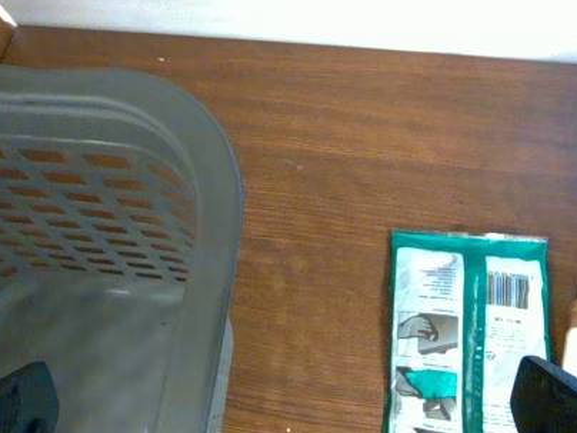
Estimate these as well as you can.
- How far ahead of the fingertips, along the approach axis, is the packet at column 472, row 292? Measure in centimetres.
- Something like 28 cm.
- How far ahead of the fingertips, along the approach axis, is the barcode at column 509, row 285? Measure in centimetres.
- Something like 28 cm.
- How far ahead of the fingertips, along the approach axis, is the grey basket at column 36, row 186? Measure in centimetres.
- Something like 18 cm.
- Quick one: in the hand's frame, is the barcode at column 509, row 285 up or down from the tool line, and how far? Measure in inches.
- The gripper's vertical error to the barcode at column 509, row 285, expressed in its own frame, is 6 in down.
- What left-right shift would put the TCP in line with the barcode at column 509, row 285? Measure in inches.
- Looks like 8 in to the right.
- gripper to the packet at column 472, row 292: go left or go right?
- Right, as far as I can tell.
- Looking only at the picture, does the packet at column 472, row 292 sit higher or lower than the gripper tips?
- In the picture, the packet at column 472, row 292 appears higher than the gripper tips.
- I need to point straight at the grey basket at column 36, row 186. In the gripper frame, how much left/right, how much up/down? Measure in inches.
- Aligning the claw with the grey basket at column 36, row 186 in the tool frame takes 6 in to the left and 1 in down.
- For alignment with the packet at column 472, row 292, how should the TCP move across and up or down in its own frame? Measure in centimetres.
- To line the gripper up with the packet at column 472, row 292 in its own frame, it should move 17 cm to the right and 17 cm down.
